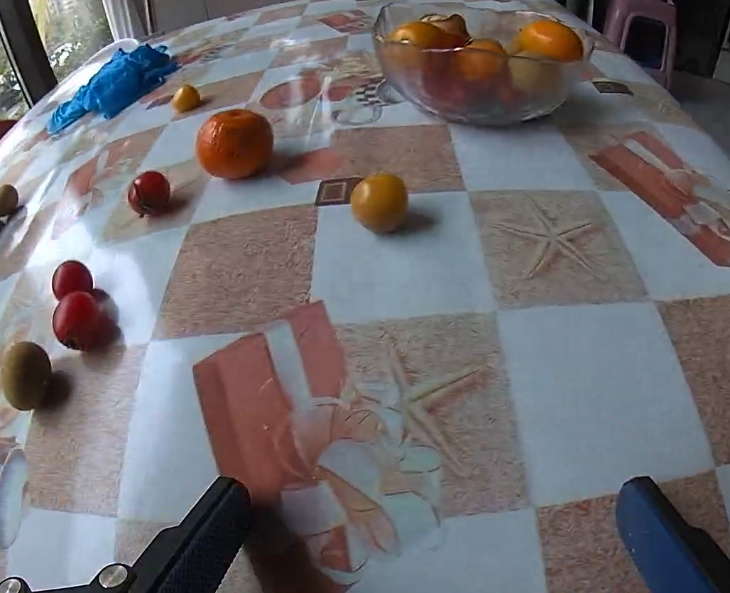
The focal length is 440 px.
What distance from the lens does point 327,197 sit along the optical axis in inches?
7.51

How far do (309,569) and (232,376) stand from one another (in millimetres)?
67

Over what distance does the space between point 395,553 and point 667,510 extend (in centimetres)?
6.9

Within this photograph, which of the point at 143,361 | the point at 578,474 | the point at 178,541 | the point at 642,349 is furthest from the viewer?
the point at 143,361

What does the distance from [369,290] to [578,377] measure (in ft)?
0.25

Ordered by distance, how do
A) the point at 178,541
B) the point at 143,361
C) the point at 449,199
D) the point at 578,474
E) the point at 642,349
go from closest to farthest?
the point at 178,541
the point at 578,474
the point at 642,349
the point at 143,361
the point at 449,199

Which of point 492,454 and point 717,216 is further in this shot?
point 717,216

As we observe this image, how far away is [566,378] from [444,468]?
4.8 cm

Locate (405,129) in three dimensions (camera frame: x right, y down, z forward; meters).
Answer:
(0.019, -0.091, 0.225)

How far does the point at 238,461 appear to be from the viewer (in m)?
0.12

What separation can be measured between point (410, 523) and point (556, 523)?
39 mm

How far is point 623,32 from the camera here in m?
1.16

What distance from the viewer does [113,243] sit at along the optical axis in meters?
0.20

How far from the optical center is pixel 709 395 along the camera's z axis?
0.354 feet

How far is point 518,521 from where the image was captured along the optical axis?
98 millimetres

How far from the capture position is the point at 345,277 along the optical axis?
0.16 m

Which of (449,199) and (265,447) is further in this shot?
(449,199)

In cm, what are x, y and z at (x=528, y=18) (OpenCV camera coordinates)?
(9.9, -19.4, 23.7)

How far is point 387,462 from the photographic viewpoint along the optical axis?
0.374 feet

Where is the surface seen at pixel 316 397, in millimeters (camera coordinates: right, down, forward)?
(-15, 30, 130)

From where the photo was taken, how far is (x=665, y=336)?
0.410 ft

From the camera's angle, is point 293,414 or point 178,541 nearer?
point 178,541

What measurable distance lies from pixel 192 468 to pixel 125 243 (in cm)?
13.0
